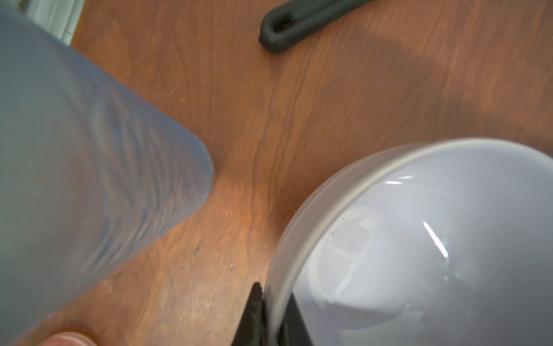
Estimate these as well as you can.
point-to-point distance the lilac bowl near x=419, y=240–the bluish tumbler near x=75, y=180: 0.166 m
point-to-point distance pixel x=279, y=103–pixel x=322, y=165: 0.055 m
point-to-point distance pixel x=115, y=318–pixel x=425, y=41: 0.316 m
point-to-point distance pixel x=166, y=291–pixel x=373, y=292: 0.156 m
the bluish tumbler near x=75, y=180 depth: 0.037 m
